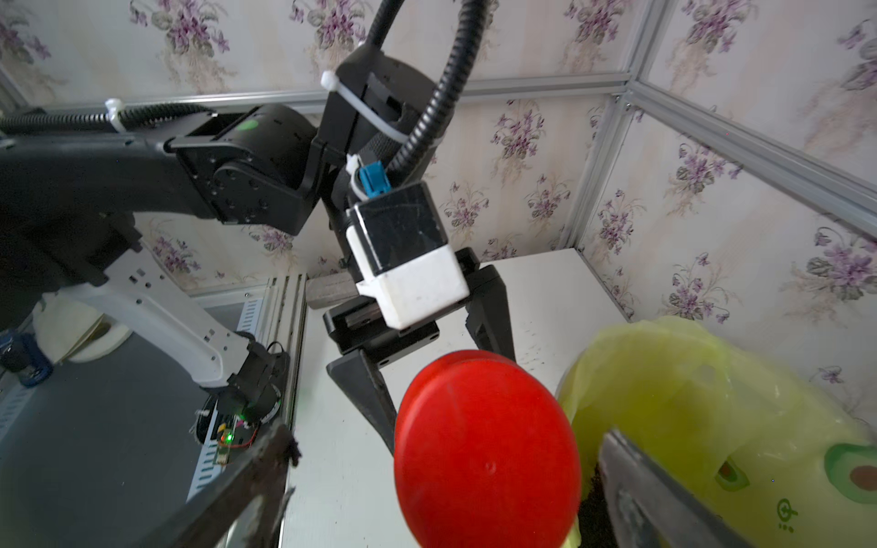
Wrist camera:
### State whether the red cap appears left or right of the gripper. Reply in plain English.
The red cap? right.

